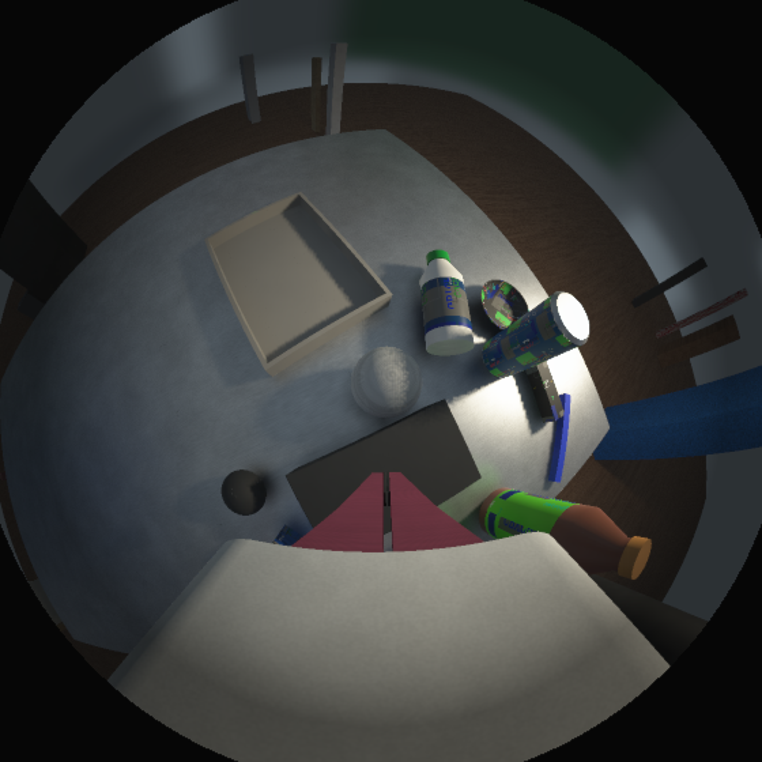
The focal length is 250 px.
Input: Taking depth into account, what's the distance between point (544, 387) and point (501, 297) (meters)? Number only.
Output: 0.14
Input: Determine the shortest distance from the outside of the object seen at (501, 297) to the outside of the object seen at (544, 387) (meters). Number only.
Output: 0.04
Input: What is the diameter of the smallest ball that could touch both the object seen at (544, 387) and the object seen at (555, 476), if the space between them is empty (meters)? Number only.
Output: 0.01
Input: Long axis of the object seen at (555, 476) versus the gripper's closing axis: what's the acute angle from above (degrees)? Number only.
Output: 74
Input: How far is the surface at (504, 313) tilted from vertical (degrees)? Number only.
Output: 89
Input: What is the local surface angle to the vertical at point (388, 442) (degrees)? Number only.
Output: 90
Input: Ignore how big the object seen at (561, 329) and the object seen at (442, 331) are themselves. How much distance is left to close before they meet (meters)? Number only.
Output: 0.03
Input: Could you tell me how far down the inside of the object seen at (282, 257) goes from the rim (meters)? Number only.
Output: 0.02
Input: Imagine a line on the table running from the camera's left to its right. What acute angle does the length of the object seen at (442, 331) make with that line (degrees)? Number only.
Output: 89
